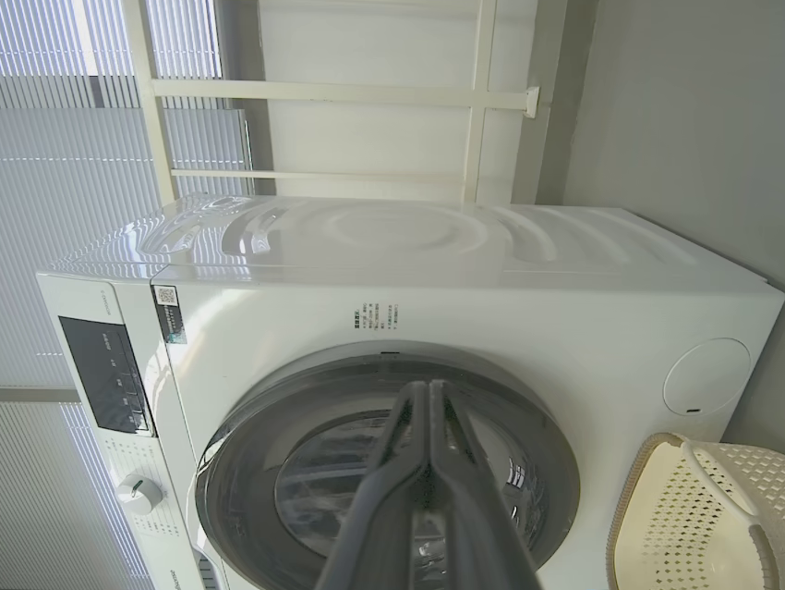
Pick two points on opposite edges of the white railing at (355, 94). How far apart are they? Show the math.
Real size: about 84.3 cm
Endpoints: (138, 97), (537, 93)
Size in pixels = sqrt((537 - 138)^2 + (97 - 93)^2) = 399 px
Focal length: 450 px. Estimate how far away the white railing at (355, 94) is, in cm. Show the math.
Distance from the camera = focal length * real size / size in pixels = 450 * 84.3 / 399 = 95.1 cm
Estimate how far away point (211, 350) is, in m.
0.453
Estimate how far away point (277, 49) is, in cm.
100.7
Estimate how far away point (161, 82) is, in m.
0.886
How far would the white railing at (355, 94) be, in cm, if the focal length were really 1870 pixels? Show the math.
Distance from the camera = focal length * real size / size in pixels = 1870 * 84.3 / 399 = 395.1 cm
